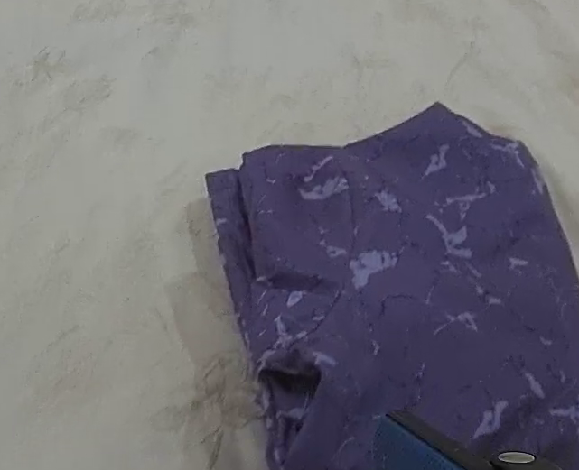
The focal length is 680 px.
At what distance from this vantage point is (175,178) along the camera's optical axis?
19.68 inches

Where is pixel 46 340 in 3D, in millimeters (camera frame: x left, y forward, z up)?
(148, 391, -65)

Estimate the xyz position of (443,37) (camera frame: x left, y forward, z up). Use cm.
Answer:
(-16.1, 65.9, 20.0)

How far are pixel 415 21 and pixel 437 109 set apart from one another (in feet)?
0.727

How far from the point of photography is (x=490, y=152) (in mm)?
474

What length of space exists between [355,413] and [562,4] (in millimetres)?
610

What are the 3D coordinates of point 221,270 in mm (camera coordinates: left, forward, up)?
(45, 448, -23)

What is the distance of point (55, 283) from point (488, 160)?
0.312 metres

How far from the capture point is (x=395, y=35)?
2.147 ft

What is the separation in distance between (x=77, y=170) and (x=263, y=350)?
220mm

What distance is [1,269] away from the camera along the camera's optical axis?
0.422 meters

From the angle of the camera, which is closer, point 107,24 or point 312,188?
point 312,188

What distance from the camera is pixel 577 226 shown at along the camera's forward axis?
491 mm

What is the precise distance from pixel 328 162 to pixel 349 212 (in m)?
0.044

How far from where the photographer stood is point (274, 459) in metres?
0.338

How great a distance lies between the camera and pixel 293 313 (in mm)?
384

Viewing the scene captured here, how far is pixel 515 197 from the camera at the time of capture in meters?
0.449

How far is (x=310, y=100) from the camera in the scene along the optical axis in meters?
0.574

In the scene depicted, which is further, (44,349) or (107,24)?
(107,24)

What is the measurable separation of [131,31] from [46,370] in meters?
0.373
